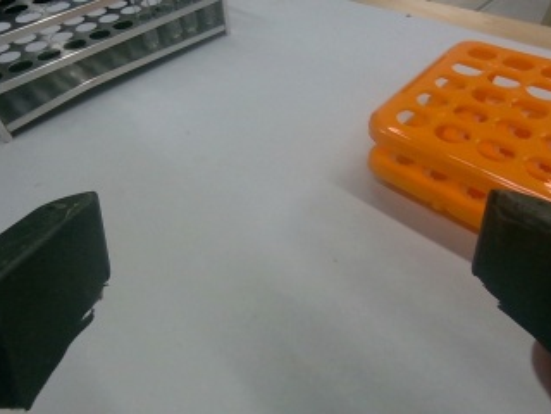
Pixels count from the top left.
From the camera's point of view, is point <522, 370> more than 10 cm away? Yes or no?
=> Yes
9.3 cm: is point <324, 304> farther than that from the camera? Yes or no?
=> Yes
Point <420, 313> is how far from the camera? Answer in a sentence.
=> From the viewpoint of this photo, point <420, 313> is 18.1 cm away.
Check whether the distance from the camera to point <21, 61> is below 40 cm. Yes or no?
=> Yes
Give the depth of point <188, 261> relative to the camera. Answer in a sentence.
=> As far as I can tell, point <188, 261> is 20.6 cm from the camera.
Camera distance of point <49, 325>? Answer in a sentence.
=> The z-distance from the camera to point <49, 325> is 6.6 cm.
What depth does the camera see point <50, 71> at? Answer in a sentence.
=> The camera's distance to point <50, 71> comes out to 29.0 cm.
